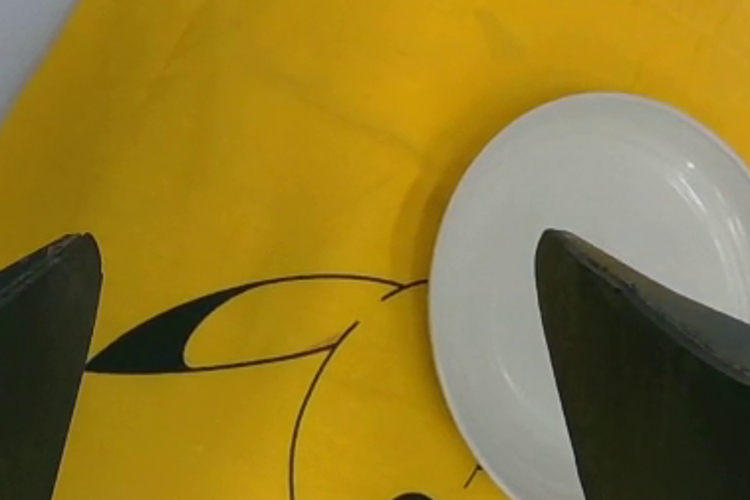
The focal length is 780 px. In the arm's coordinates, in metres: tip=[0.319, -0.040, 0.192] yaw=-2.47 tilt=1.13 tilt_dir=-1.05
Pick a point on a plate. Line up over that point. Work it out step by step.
Plate: pixel (633, 185)
Where the gripper would land: (184, 297)
Offset right in the picture ≈ 0.213 m
Offset up in the picture ≈ 0.057 m
Picture right, in the arm's axes = (cos(yaw), sin(yaw)) = (cos(-2.47), sin(-2.47)) = (-0.783, -0.622)
Picture up, in the arm's axes = (-sin(yaw), cos(yaw)) = (0.622, -0.783)
Move = offset right × picture right + offset up × picture up = 0.213 × (-0.783, -0.622) + 0.057 × (0.622, -0.783) = (-0.131, -0.177) m
New position = tip + move = (0.319, -0.040) + (-0.131, -0.177) = (0.188, -0.217) m
Length of the move = √((-0.131)² + (-0.177)²) = 0.220 m
Lined up before moving (within 0.02 m)? 0.220 ≥ 0.02, so no
